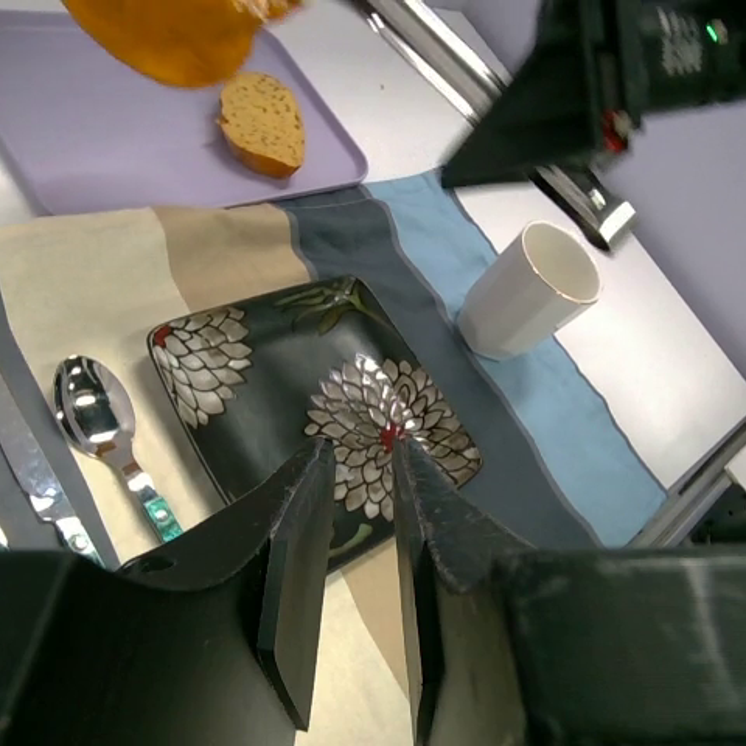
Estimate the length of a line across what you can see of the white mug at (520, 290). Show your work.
True size ~ 7.7 cm
Edge pixels: (492, 262), (558, 328)
Size in pixels = sqrt((558 - 492)**2 + (328 - 262)**2) = 93 px
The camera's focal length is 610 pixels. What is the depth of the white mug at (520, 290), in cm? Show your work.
Distance from the camera = focal length * true size / size in pixels = 610 * 7.7 / 93 = 50.5 cm
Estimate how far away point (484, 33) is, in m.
0.894
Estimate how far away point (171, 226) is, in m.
0.433
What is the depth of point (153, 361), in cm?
37.5
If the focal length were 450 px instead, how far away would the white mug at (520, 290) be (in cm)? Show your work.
Distance from the camera = focal length * true size / size in pixels = 450 * 7.7 / 93 = 37.3 cm
